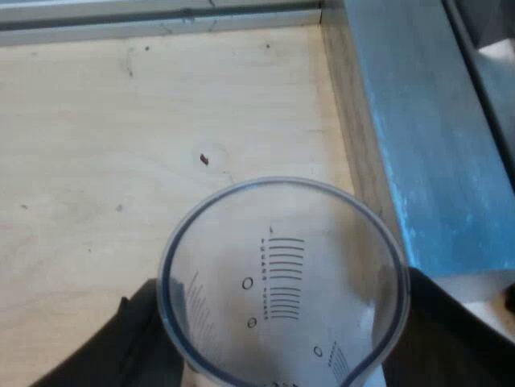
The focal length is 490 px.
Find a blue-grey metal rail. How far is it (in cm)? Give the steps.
Location: (418, 137)
Endpoints: (352, 169), (485, 119)
Span in pixels = √((485 − 352)² + (169 − 119)²) = 142 px
True span ≈ 6.6 cm
Depth = focal length × true span ÷ span in pixels = 490 × 6.6 ÷ 142 = 22.8 cm
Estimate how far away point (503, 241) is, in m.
0.189
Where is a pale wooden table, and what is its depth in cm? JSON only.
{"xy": [96, 121], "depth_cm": 27.3}
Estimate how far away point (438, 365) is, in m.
0.081
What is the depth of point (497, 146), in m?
0.215
